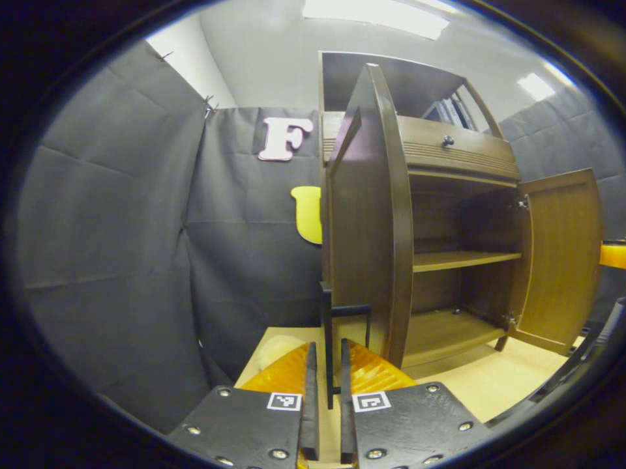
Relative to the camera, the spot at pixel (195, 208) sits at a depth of 848 mm.
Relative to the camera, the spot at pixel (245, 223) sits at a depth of 922 mm.
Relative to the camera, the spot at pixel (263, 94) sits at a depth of 2327 mm.
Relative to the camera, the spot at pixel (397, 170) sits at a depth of 122 mm.
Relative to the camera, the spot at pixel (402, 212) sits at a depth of 120 mm.
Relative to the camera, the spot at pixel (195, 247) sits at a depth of 823 mm.
